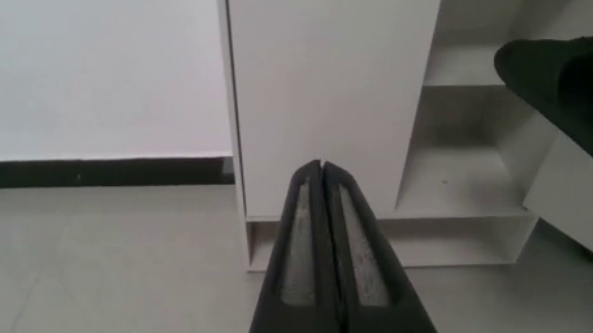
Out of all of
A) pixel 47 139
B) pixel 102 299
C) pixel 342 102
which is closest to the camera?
pixel 342 102

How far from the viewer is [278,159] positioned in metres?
0.527

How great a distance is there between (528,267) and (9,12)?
34.80 inches

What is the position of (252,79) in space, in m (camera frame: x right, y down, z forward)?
(-0.048, -0.092, 0.466)

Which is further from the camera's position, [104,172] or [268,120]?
[104,172]

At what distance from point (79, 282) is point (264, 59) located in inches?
17.84

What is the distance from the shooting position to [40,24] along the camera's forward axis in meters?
0.645

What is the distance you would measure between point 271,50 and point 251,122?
8.8cm

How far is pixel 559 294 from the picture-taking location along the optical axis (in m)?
0.640

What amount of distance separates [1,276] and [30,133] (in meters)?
0.250

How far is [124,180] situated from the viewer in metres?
0.797

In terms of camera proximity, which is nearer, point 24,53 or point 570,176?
point 570,176

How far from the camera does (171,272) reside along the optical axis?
25.74 inches

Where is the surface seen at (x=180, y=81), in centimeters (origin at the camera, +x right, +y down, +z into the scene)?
(-19.2, -13.9, 70.6)

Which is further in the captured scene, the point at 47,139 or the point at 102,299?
the point at 47,139

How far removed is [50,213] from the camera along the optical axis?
2.435 feet

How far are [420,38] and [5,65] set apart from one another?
63.1 cm

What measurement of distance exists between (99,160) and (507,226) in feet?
2.305

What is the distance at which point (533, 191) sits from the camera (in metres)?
0.583

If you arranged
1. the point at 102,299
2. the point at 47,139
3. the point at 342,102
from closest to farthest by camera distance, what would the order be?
the point at 342,102 < the point at 102,299 < the point at 47,139

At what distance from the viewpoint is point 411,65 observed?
468mm

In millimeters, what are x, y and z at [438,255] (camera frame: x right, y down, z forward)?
(223, 141, 673)

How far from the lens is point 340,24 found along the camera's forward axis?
1.434 feet
